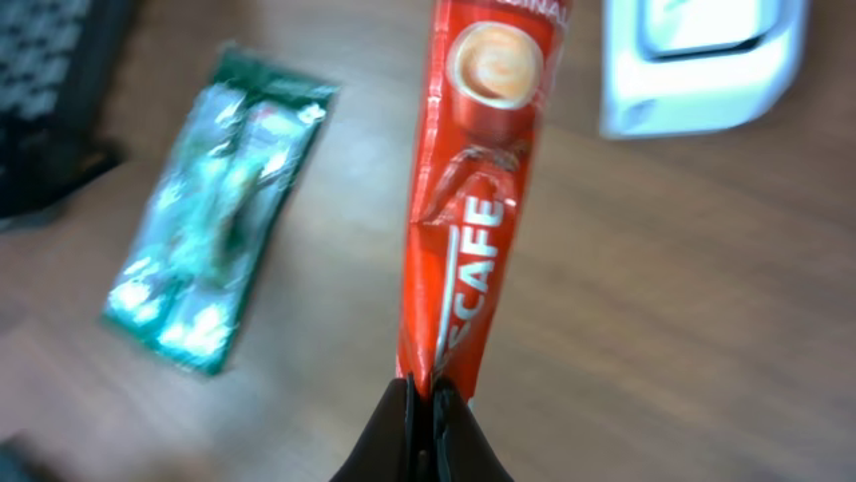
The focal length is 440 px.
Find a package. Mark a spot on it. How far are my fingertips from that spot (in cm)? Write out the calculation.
Where the fingertips would meet: at (422, 399), depth ~ 9.5 cm
Package: at (177, 300), depth ~ 40.6 cm
Forward = object depth - fingertip depth = 40.6 - 9.5 = 31.1 cm
Right of the fingertips ~ -23.2 cm
Down from the fingertips ~ 2.2 cm
Straight-line distance = sqrt(forward**2 + right**2 + down**2) = sqrt(31.1**2 + (-23.2)**2 + 2.2**2) = 38.9 cm
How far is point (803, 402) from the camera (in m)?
0.265
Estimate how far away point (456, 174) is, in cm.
8.4
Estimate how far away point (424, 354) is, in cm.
8.6
